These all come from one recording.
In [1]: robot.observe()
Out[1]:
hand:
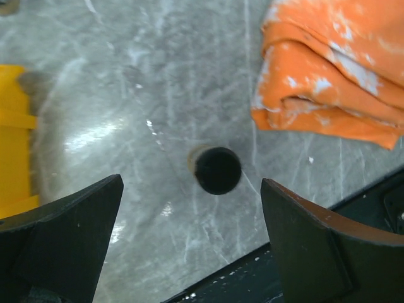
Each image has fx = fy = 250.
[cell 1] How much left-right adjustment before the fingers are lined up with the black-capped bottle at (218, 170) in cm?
Right by 2.0 centimeters.

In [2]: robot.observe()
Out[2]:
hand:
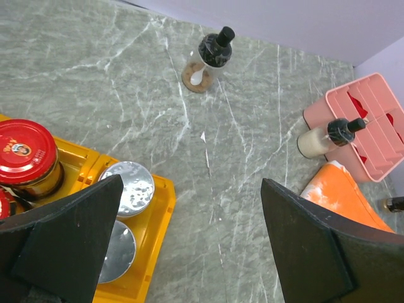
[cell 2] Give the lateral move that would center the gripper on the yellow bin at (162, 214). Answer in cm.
Left by 5.0 centimeters.

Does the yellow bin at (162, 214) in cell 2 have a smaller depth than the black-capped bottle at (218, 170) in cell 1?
Nope.

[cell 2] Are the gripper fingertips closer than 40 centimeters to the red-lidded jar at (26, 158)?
Yep.

